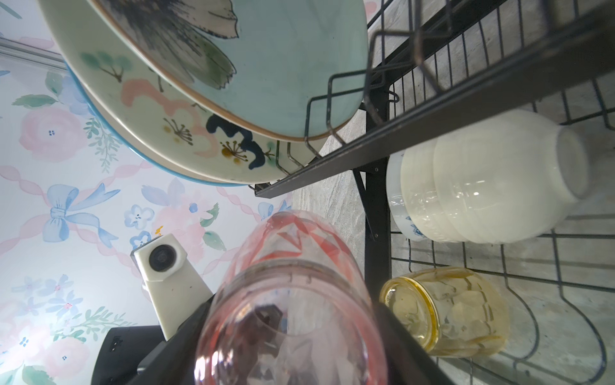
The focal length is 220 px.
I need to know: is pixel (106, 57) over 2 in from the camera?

Yep.

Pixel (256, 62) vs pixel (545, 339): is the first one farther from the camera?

Nope.

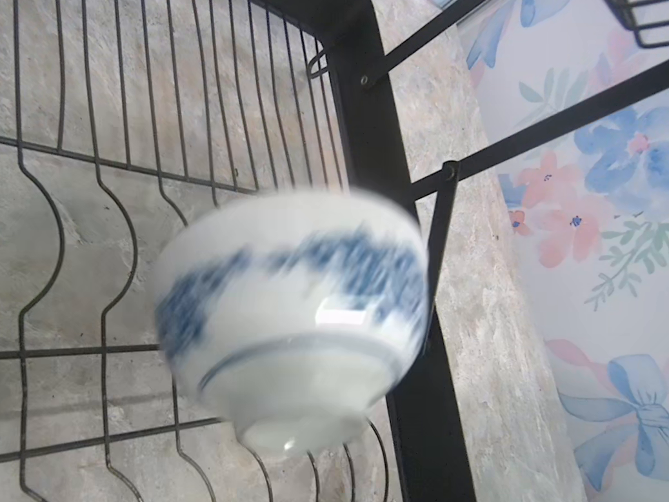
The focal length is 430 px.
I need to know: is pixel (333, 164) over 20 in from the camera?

Nope.

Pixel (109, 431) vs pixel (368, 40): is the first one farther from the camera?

Nope.

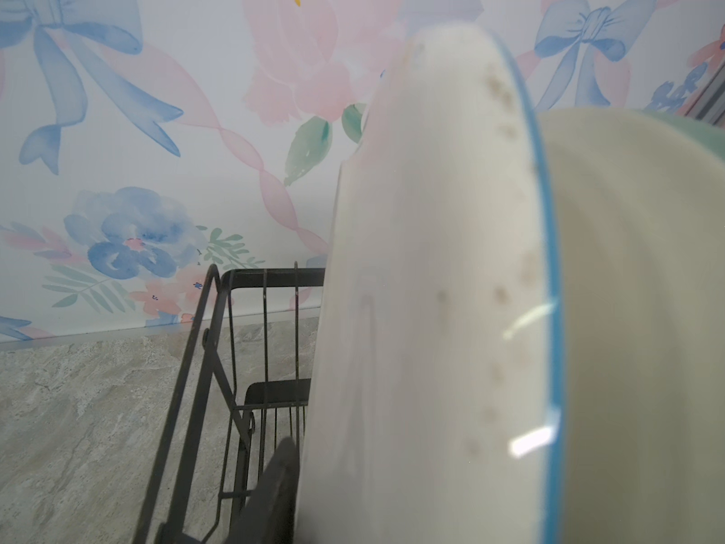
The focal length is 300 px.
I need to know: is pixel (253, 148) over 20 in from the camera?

Nope.

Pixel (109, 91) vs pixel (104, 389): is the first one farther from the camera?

Nope.

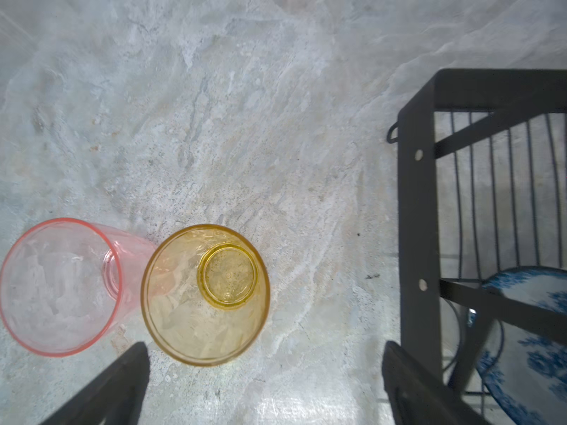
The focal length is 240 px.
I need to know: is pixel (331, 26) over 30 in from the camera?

Nope.

